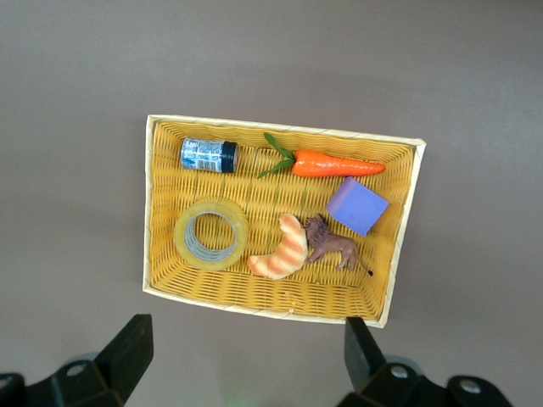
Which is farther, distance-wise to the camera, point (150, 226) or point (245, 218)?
point (245, 218)

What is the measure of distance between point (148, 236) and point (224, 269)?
0.140 meters

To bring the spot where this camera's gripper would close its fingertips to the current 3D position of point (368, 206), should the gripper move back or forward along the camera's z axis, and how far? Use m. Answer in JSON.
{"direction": "forward", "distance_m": 0.308}

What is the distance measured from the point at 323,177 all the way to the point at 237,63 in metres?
0.221

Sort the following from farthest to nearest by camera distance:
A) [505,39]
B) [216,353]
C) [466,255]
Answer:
[216,353] → [466,255] → [505,39]

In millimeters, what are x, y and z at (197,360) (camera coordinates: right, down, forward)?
(-143, 293, 613)

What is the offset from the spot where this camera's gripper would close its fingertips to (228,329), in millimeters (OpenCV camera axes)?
(-71, 167, 432)

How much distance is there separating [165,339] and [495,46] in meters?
0.725

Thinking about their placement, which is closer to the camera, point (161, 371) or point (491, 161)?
point (491, 161)

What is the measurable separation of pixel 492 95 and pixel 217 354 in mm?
633

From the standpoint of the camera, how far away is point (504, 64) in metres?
0.481

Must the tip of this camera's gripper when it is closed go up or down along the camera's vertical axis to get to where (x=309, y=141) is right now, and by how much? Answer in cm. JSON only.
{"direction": "up", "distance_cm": 15.2}

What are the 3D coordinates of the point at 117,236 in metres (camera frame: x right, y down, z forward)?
(-0.272, 0.056, 0.569)

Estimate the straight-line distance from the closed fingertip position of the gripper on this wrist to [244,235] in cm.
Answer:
34.0

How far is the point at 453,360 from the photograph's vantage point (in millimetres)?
584

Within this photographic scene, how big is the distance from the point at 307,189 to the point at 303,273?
0.143 metres

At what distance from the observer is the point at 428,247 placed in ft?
1.785

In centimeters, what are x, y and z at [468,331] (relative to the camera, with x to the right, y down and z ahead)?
(34.2, 22.3, 57.1)

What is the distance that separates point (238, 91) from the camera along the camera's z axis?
508mm

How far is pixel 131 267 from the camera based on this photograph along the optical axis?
22.84 inches

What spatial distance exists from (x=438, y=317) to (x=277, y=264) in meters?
0.301

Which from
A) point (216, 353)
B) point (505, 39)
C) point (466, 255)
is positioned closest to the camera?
point (505, 39)

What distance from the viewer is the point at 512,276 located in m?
0.546

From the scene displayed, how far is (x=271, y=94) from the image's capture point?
506 mm

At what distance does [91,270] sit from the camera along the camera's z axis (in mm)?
585

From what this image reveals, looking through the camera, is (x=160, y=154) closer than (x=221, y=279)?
Yes

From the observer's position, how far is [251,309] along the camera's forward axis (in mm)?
516
